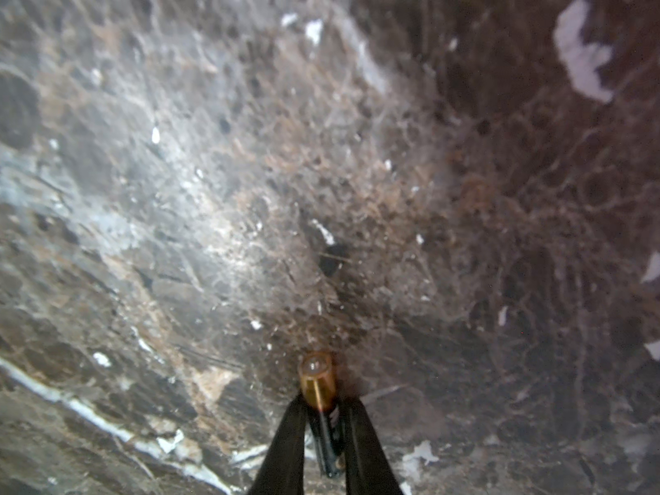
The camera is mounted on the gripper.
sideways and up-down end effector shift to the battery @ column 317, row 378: left by 0.001m; up by 0.019m
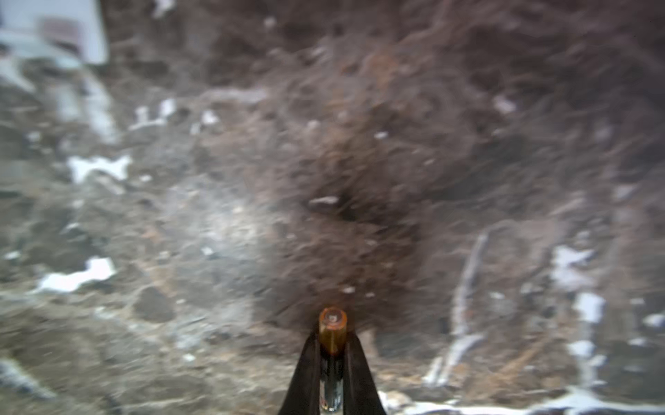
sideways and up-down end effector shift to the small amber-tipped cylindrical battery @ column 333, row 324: right by 0.002m; up by 0.016m
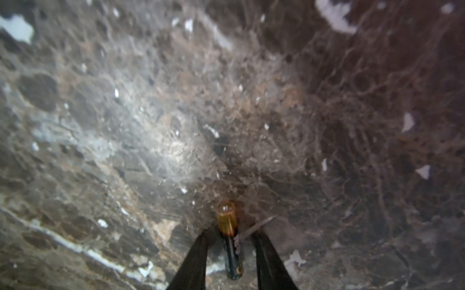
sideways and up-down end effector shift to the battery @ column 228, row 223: left by 0.000m; up by 0.017m
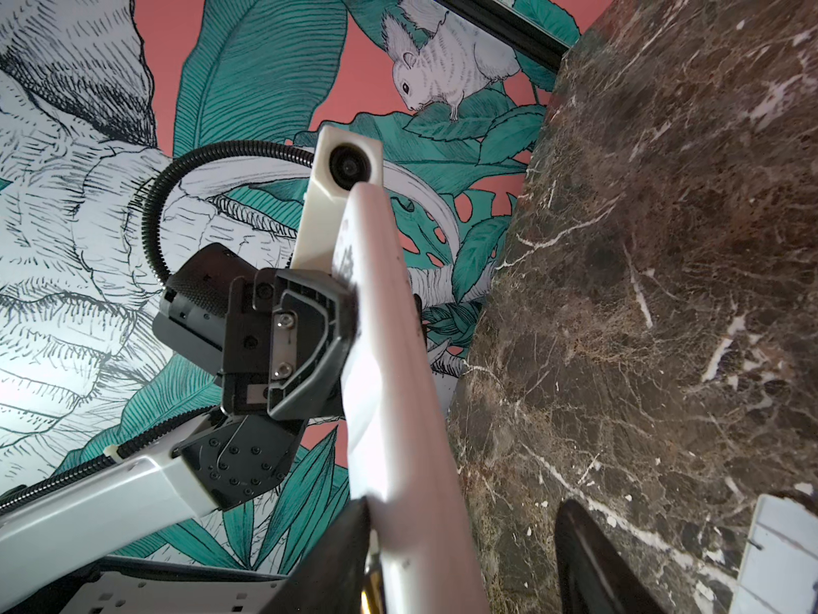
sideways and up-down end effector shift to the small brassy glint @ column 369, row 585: left by 0.022m; down by 0.007m
